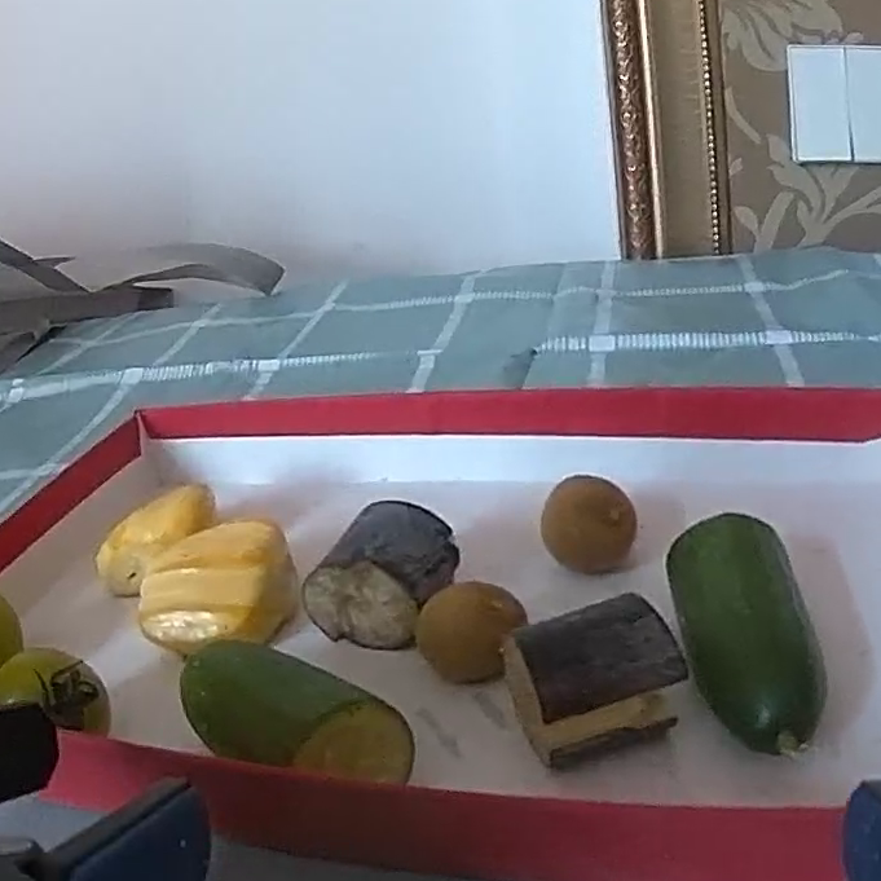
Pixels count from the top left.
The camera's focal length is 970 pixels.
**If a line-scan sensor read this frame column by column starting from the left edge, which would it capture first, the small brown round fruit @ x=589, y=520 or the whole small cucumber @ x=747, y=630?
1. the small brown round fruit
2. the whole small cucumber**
1

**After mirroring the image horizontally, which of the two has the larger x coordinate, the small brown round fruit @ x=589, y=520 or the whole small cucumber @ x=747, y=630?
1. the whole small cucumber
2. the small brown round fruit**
2

